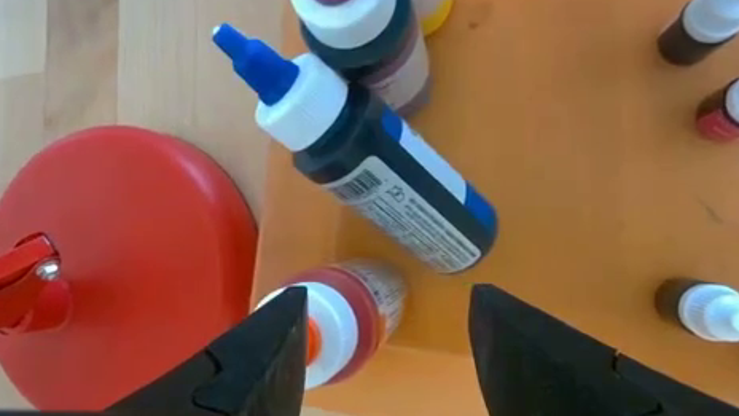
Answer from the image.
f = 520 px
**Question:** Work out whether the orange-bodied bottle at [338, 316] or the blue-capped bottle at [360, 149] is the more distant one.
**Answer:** blue-capped bottle

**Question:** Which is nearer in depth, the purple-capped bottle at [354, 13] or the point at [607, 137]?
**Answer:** purple-capped bottle at [354, 13]

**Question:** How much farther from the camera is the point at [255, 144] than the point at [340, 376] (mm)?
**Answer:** 102

